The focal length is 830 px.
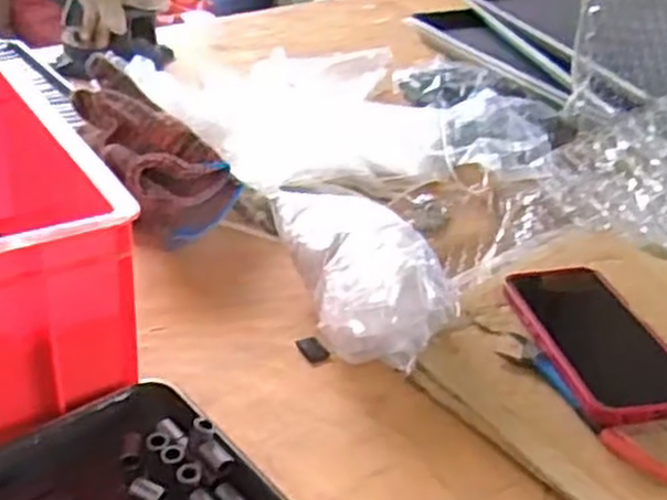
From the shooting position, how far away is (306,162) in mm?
843

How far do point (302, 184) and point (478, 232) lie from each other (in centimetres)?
17.8

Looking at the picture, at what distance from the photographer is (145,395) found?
533 mm

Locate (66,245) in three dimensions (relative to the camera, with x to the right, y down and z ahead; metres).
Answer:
(-0.153, -0.002, 0.468)

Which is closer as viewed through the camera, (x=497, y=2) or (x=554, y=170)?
(x=554, y=170)

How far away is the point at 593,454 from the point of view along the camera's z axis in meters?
0.528

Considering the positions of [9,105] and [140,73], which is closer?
[9,105]

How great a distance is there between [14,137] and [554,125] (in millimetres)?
598

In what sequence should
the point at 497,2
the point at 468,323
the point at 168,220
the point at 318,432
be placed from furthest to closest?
the point at 497,2
the point at 168,220
the point at 468,323
the point at 318,432

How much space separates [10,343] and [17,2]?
83.26 inches

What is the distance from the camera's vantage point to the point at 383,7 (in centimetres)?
148.5

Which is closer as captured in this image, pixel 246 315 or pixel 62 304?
pixel 62 304

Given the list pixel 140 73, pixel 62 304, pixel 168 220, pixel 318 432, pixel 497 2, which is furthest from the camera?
pixel 497 2

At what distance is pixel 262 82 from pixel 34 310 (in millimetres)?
615

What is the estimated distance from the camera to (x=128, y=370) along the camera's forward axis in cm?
53.6

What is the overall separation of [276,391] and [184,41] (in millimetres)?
801

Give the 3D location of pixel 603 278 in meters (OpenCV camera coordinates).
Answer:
(0.211, 0.022, 0.663)

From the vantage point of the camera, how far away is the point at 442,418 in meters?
0.567

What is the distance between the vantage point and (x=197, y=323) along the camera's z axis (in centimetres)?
63.7

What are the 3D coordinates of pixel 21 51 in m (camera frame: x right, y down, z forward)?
(-0.418, -0.267, 1.089)

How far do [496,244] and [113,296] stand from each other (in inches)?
15.31

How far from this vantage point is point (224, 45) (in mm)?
1238

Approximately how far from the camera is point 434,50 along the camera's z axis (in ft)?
4.160
